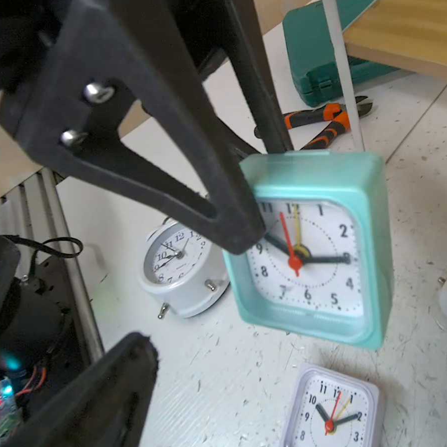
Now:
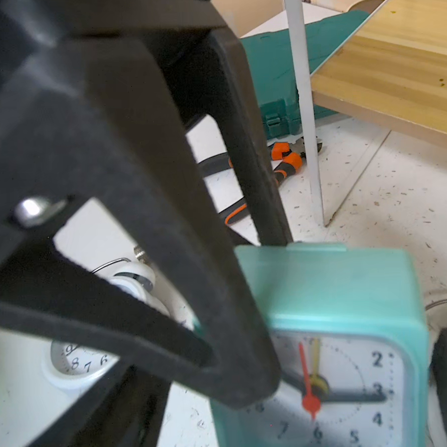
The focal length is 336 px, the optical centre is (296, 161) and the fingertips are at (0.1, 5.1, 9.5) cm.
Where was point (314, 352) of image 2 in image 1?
[296, 225]
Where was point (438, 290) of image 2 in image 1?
out of view
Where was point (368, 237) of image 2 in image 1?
[412, 189]
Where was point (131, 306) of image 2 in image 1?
[165, 177]
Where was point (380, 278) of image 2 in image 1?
[346, 168]
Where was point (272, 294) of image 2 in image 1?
[262, 177]
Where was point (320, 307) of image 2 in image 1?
[293, 183]
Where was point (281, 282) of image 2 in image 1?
[272, 171]
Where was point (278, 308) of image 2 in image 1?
[263, 184]
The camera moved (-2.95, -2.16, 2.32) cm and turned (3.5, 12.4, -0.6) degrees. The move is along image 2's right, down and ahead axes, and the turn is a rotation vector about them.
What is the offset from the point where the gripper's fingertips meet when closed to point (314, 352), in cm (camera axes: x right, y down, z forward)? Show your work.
In image 1: (296, 225)
Lens distortion: small
Without the rotation = (296, 225) rotated by (-3.5, -12.4, 0.6) degrees = (221, 248)
Parallax in y = 248 - 352 = -104 px
Pixels from centre = 248 - 161 = 87 px
Depth = (focal length * move down - pixels from centre * move ahead) / parallax = (336 * (-2.16) - 87 * 2.32) / (-104) = (-725.76 - 201.84) / (-104) = -927.6 / (-104) = 8.9 cm
Right of the camera ≈ 0.5 cm
Down from the camera ≈ 4.7 cm
From the fingertips = (right, down, depth) - fingertips = (0.5, 4.7, 8.9) - (0.1, 5.1, 9.5) = (0.4, -0.4, -0.6) cm
Would the fingertips close on that exact spot? yes
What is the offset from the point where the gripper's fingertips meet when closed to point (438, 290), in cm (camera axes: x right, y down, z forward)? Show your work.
In image 1: out of view, so can't triangulate
Depth by eye ≈ 29.5 cm
Right of the camera ≈ 12.4 cm
Down from the camera ≈ 10.6 cm
From the fingertips = (right, down, depth) - fingertips = (12.4, 10.6, 29.5) - (0.1, 5.1, 9.5) = (12.3, 5.5, 20.0) cm
Would the fingertips close on that exact spot? no
